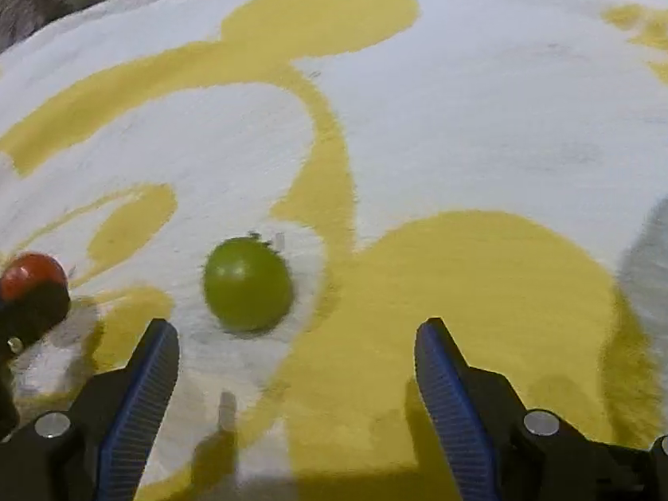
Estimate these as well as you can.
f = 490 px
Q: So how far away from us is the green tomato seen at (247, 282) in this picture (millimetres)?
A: About 174 millimeters.
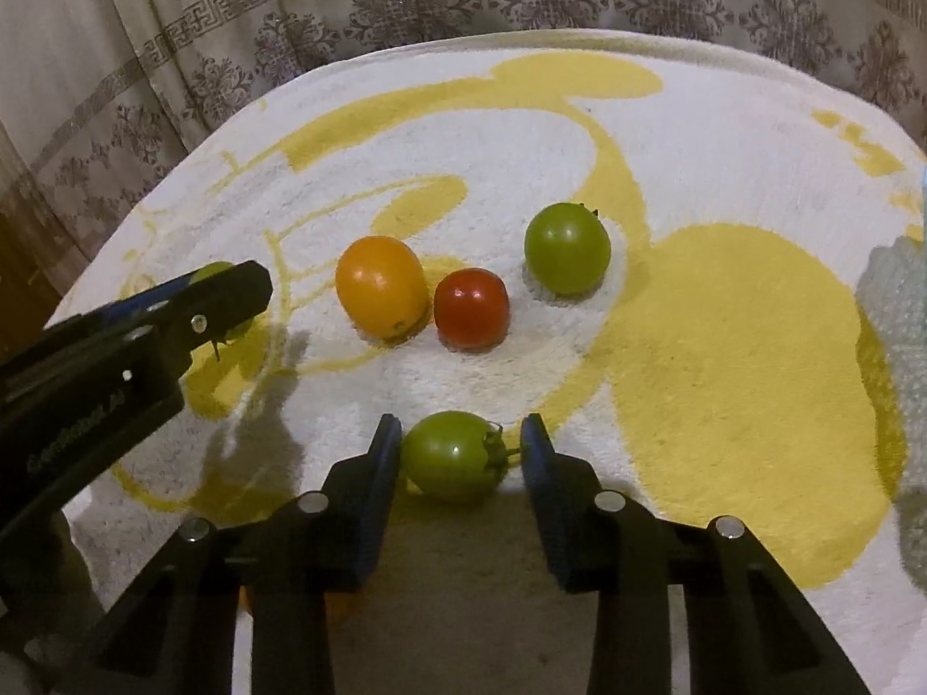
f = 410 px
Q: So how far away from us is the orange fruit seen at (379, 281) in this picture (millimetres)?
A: About 146 millimeters.
